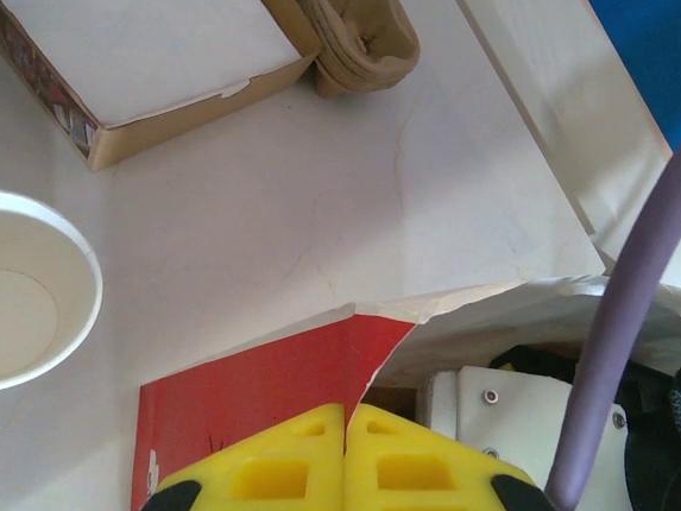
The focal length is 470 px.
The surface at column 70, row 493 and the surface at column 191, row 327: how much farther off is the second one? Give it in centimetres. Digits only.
6.6
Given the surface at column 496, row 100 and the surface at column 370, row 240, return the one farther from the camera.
surface at column 496, row 100
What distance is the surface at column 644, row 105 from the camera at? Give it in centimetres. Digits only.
61.5
